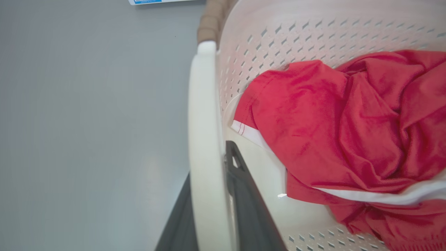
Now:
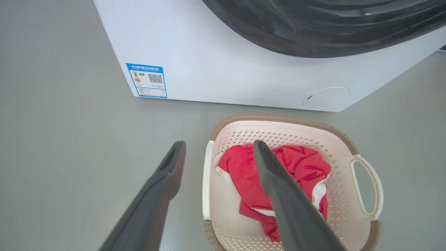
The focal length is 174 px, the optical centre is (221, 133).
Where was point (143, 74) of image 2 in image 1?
out of view
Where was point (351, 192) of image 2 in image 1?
out of view
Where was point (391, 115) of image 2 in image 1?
out of view
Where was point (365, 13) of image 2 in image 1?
out of view
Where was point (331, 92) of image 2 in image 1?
out of view
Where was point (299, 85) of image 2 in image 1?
out of view
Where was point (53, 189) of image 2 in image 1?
out of view
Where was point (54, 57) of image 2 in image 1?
out of view
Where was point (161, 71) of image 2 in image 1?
out of view
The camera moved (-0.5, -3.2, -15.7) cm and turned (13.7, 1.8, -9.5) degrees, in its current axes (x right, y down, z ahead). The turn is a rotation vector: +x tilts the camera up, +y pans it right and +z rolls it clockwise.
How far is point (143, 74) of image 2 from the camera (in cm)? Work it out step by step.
In image 1: out of view, so can't triangulate
Estimated depth ≈ 37.5 cm
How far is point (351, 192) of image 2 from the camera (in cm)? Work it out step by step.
In image 1: out of view, so can't triangulate
Estimated depth ≈ 33.0 cm
